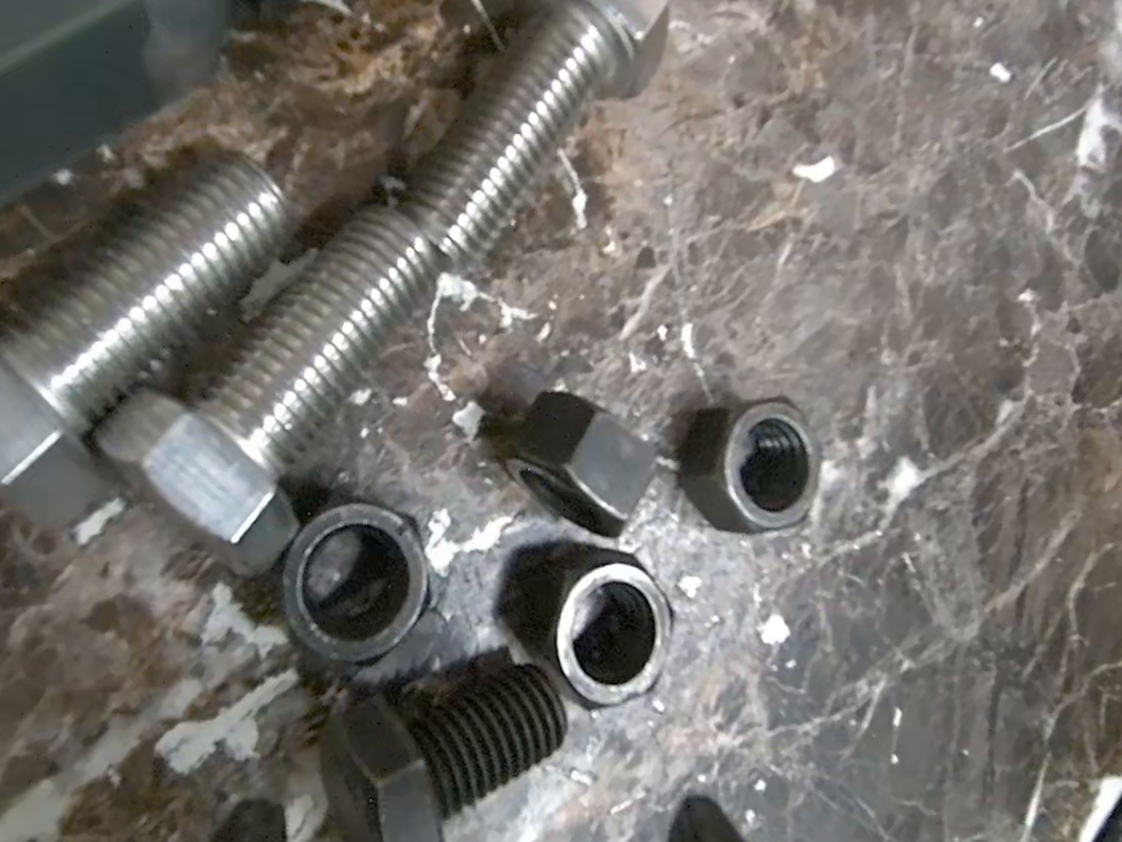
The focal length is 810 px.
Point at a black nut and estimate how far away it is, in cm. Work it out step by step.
Pixel: (749, 449)
Edge pixels: (680, 479), (818, 456)
Size in the image = √((818 − 680)² + (479 − 456)²) = 140 px
Physical size ≈ 2.4 cm
Depth = focal length × physical size / size in the image = 810 × 2.4 / 140 = 13.9 cm
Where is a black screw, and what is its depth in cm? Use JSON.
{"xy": [414, 768], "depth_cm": 10.3}
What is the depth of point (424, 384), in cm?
12.9
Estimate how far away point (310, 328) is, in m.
0.108
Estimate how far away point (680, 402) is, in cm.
14.5
